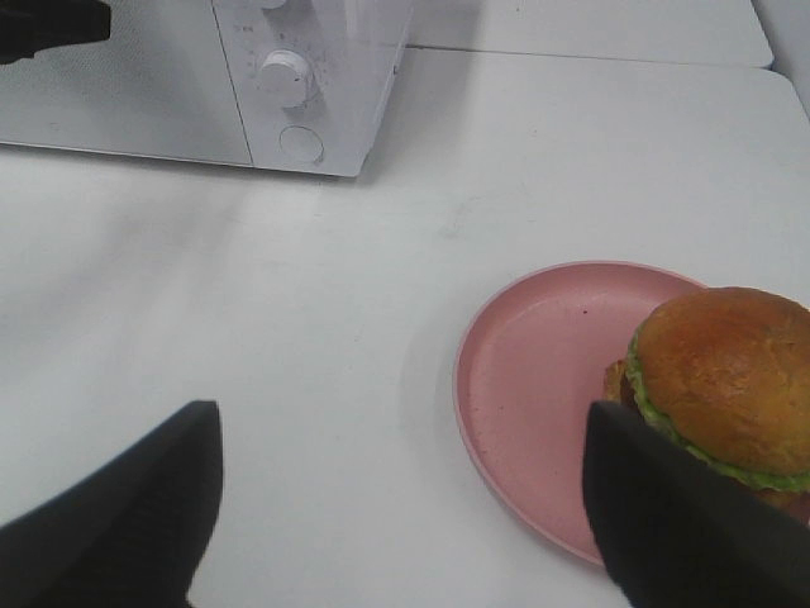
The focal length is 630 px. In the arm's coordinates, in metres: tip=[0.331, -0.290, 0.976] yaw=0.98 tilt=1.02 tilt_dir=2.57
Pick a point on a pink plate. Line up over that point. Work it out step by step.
Pink plate: at (530, 366)
Spot straight below the gripper: below the image
Gap right in the image ≈ 0.081 m
Gap up in the image ≈ 0.156 m
Image right, in the arm's axes = (cos(yaw), sin(yaw)) = (cos(0.98), sin(0.98)) = (0.557, 0.830)
Image up, in the arm's axes = (-sin(yaw), cos(yaw)) = (-0.830, 0.557)
Move = gap right * image right + gap up * image up = 0.081 * (0.557, 0.830) + 0.156 * (-0.830, 0.557) = (-0.084, 0.154) m
Target = tip + move = (0.331, -0.290) + (-0.084, 0.154) = (0.247, -0.136) m
Length of the move = sqrt((-0.084)^2 + 0.154^2) = 0.175 m
Lined up already (within 0.02 m)? 0.175 >= 0.02, so no
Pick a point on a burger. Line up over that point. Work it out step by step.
Burger: at (722, 379)
Spot straight below the gripper: below the image
Gap right in the image ≈ 0.153 m
Gap up in the image ≈ 0.099 m
Image right, in the arm's axes = (cos(yaw), sin(yaw)) = (cos(0.98), sin(0.98)) = (0.557, 0.830)
Image up, in the arm's axes = (-sin(yaw), cos(yaw)) = (-0.830, 0.557)
Move = gap right * image right + gap up * image up = 0.153 * (0.557, 0.830) + 0.099 * (-0.830, 0.557) = (0.003, 0.182) m
Target = tip + move = (0.331, -0.290) + (0.003, 0.182) = (0.334, -0.108) m
Length of the move = sqrt(0.003^2 + 0.182^2) = 0.182 m
Lined up already (within 0.02 m)? 0.182 >= 0.02, so no
